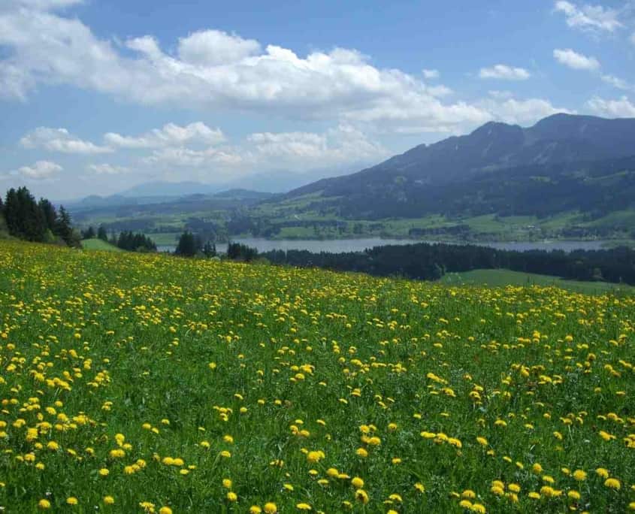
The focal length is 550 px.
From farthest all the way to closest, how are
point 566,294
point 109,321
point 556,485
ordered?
1. point 566,294
2. point 109,321
3. point 556,485

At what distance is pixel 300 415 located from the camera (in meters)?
7.05

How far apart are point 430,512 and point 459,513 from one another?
24 cm

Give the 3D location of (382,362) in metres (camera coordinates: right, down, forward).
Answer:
(1.06, 1.72, 9.01)

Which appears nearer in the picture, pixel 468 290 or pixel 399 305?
pixel 399 305

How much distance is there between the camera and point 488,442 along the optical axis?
6.34m

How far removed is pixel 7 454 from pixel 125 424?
1.51 metres

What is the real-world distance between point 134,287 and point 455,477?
1156 centimetres

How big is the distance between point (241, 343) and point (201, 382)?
1.90 m

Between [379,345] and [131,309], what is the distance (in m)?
5.47

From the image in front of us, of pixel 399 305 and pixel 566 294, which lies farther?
pixel 566 294

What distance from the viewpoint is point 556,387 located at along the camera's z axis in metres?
8.09

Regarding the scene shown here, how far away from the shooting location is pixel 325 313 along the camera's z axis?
12.2 m

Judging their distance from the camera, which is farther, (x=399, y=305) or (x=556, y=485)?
(x=399, y=305)

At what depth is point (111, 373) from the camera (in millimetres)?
8148

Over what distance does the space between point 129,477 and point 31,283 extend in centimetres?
1148

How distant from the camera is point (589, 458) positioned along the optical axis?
233 inches

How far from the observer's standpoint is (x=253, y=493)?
16.6ft

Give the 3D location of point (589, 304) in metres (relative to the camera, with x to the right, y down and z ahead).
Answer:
(6.45, 1.13, 13.12)

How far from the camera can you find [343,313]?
1216cm

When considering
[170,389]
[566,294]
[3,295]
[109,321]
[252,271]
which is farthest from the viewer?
[252,271]

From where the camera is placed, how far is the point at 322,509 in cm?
477

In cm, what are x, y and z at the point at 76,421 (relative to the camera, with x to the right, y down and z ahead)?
(-256, 175, 588)
